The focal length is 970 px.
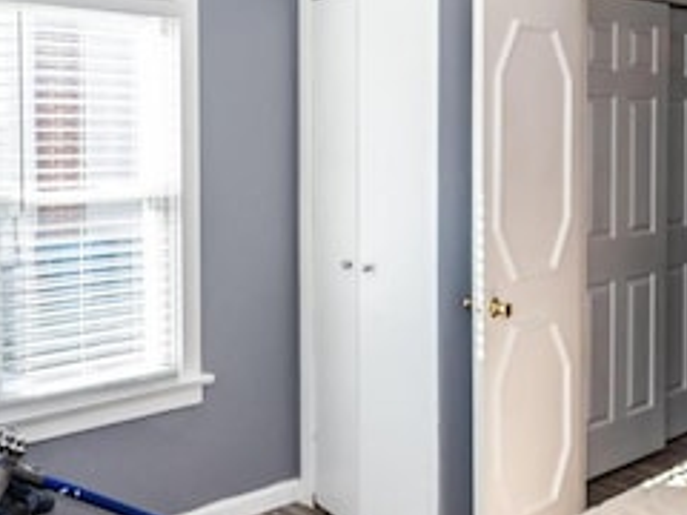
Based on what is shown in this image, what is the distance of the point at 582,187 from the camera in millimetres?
3420

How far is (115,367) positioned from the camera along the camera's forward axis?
3205 millimetres

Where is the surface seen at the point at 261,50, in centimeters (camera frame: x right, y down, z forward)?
(-30, -75, 352)

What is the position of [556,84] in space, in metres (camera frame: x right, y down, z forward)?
(0.69, -0.57, 3.28)

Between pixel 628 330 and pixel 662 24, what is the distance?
1.34m

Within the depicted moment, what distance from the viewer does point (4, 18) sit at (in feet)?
9.28

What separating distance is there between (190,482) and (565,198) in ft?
5.35

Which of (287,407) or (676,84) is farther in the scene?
(676,84)

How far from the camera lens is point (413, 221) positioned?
10.8 ft

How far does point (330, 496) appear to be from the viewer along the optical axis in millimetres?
3643

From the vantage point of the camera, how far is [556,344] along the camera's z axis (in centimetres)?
333

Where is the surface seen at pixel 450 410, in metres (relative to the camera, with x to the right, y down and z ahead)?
(0.35, 0.51, 3.28)

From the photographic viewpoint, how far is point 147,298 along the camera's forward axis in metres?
3.29

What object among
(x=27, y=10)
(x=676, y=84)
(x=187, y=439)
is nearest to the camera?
(x=27, y=10)

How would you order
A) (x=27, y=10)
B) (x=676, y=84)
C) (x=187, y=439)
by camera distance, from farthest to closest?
1. (x=676, y=84)
2. (x=187, y=439)
3. (x=27, y=10)

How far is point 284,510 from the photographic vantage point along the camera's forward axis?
369cm

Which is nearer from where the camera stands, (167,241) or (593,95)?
(167,241)

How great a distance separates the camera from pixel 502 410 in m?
3.11

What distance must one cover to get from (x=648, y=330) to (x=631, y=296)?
216 mm

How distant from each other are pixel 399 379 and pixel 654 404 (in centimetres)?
159

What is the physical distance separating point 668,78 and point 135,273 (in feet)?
8.47

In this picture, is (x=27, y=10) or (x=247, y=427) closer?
(x=27, y=10)

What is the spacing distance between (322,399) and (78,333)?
39.8 inches
